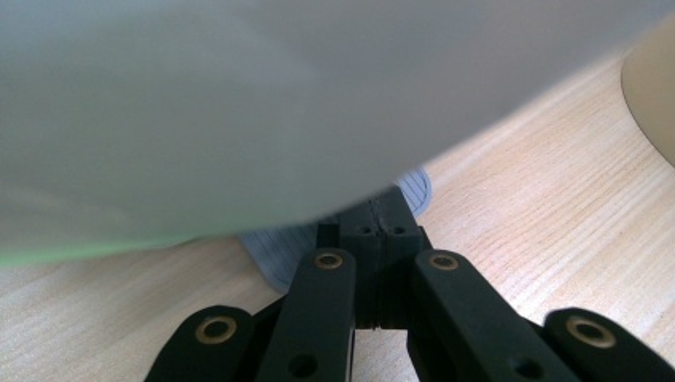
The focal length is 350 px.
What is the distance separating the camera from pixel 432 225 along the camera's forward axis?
13.7 centimetres

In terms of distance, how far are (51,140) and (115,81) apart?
0.095ft

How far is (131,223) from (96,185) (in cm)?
1.7

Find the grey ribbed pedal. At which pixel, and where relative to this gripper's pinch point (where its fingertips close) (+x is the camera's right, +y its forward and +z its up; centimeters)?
[279,255], offset (-2.7, -1.0, -1.2)

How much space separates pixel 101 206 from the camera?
120 millimetres

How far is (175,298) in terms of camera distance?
0.363 feet

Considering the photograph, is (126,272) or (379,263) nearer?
(379,263)

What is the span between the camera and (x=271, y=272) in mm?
98

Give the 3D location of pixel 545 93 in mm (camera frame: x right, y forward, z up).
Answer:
(115, 191, 55)

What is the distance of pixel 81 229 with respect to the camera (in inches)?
4.72

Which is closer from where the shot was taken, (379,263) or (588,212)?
(379,263)

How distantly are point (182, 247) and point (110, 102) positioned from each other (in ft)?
0.180

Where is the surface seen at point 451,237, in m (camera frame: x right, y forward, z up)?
(0.044, 0.135, -0.018)

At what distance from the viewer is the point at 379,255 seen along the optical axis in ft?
0.267

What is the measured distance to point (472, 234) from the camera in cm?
13.7

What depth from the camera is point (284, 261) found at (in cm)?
10.2

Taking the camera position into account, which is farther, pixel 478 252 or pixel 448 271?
pixel 478 252
